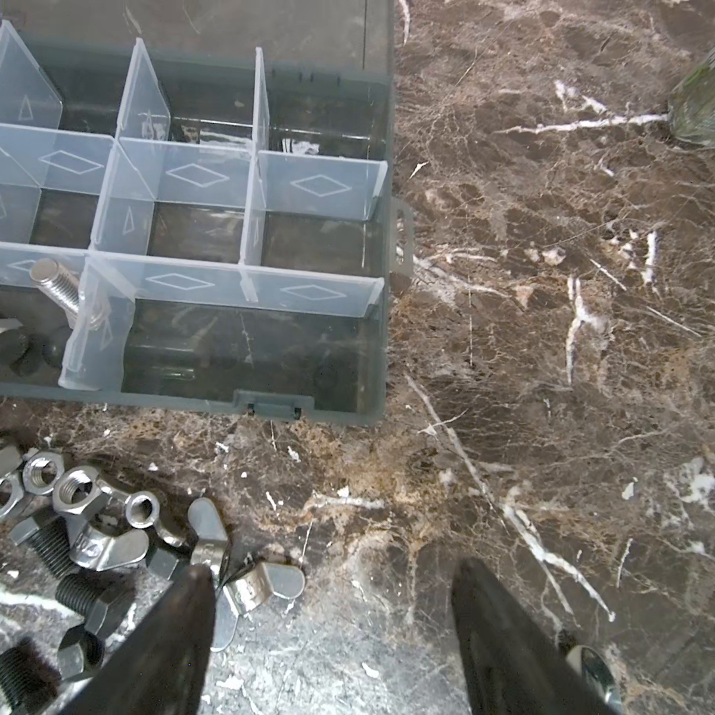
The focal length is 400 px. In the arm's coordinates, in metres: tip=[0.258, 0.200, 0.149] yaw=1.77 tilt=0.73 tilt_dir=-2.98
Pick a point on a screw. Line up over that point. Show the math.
Screw: pixel (0, 338)
Going straight down, the gripper lands at: (324, 517)
Error right in the image ≈ -0.177 m
Error up in the image ≈ 0.090 m
Image right, in the arm's axes = (cos(yaw), sin(yaw)) = (cos(1.77), sin(1.77)) = (-0.198, 0.980)
Image up, in the arm's axes = (-sin(yaw), cos(yaw)) = (-0.980, -0.198)
Move = error right × image right + error up × image up = -0.177 × (-0.198, 0.980) + 0.090 × (-0.980, -0.198) = (-0.053, -0.191) m
Goal = tip + move = (0.258, 0.200) + (-0.053, -0.191) = (0.205, 0.009) m
Length of the move = √((-0.053)² + (-0.191)²) = 0.198 m
Lined up to begin with (within 0.02 m)? 0.198 ≥ 0.02, so no
